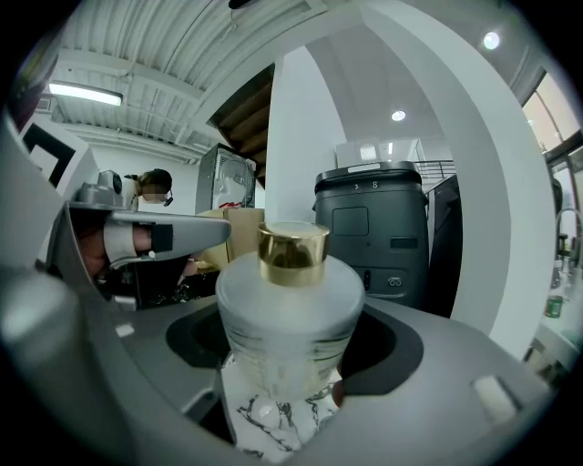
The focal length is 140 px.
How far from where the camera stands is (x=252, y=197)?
63.34 inches

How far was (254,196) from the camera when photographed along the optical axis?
1633mm

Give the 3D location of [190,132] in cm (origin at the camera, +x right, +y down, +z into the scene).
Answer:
(-159.6, -156.7, 161.8)

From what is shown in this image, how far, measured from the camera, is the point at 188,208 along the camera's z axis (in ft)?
8.14

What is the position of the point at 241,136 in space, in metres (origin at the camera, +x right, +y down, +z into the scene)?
(-0.753, -1.424, 1.785)

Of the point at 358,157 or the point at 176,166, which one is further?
the point at 176,166

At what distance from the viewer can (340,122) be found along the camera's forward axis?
2.12m

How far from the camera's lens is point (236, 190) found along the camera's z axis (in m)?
1.41

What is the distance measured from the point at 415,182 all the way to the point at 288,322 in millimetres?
704

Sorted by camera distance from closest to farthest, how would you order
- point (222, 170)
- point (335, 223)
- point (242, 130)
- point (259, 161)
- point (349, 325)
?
point (349, 325)
point (335, 223)
point (222, 170)
point (242, 130)
point (259, 161)

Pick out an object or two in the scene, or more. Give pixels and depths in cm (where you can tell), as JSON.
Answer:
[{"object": "frosted glass bottle", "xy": [290, 319]}, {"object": "gold cap", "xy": [291, 253], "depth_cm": 5.2}]

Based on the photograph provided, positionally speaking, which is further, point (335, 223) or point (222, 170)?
point (222, 170)

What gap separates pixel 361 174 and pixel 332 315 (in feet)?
1.95

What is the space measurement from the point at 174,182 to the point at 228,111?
1812 millimetres

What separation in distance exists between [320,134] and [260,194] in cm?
159.4

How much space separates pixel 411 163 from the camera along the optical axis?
1.336 ft

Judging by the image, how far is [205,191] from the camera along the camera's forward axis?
129.2cm

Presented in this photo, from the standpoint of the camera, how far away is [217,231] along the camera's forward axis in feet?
0.35
